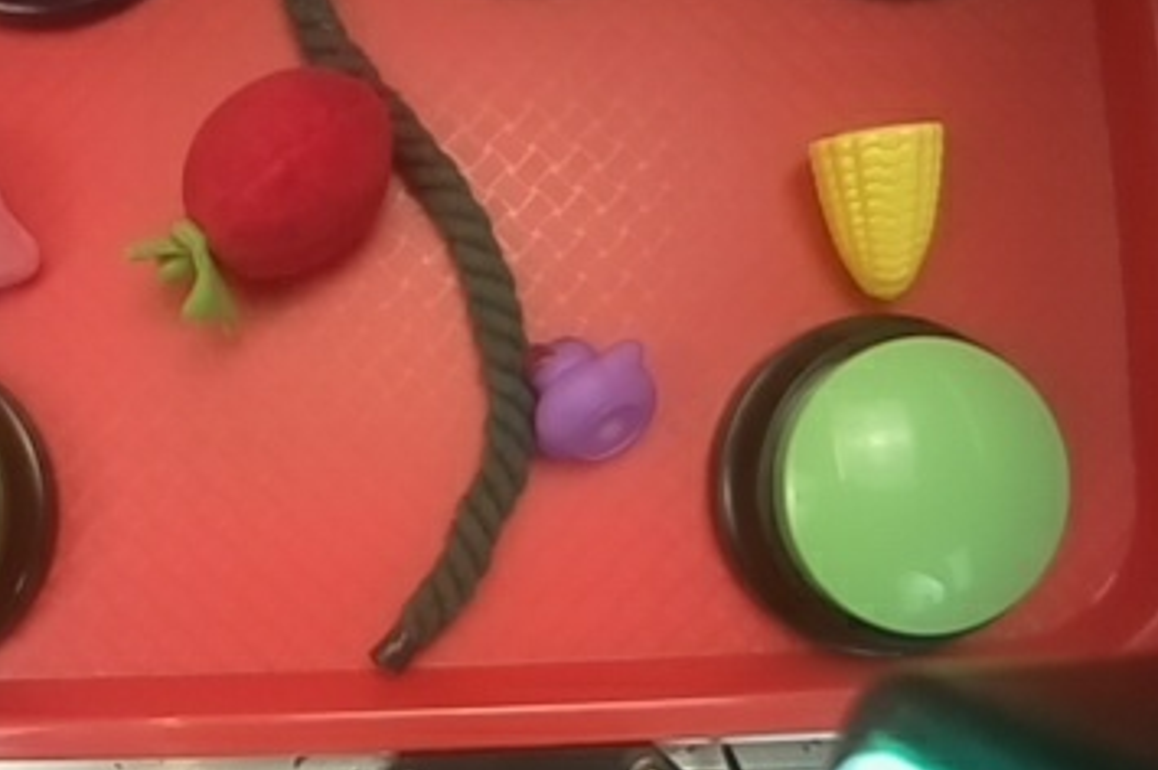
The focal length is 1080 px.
Reading the picture as a north-up map, is the green button located at [918, 477] further south than the red plush ball?
yes
Say the red plush ball is blown rightward. Does it drift toward the edge or the middle of the image?
the middle
Someone named the side of the green button located at [918, 477] that the red plush ball is on and got it right. Which side did they name, left or right?
left
If you rotated this photo by 180 degrees, would the corn-shaped toy be the higher of the two, compared with the green button located at [918, 477]?
no
To set a cup down as far from the corn-shaped toy as possible, which side of the image should it go on, left or right?
left
